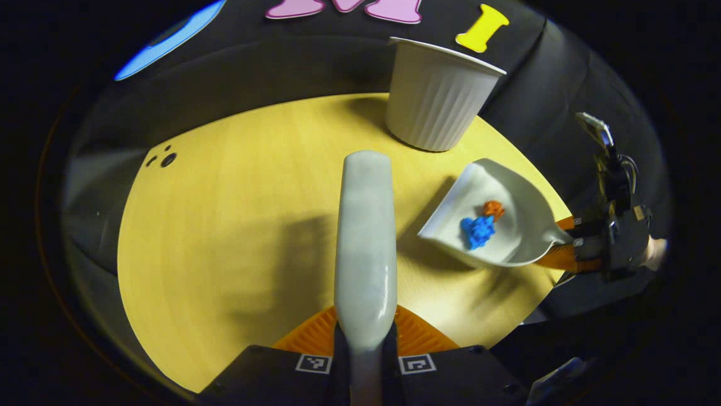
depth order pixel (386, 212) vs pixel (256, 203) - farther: pixel (256, 203)
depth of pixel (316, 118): 36.3 cm
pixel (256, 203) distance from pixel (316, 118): 23.5 cm
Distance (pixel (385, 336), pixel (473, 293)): 16.7 cm
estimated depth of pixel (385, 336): 8.7 cm
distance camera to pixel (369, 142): 32.7 cm
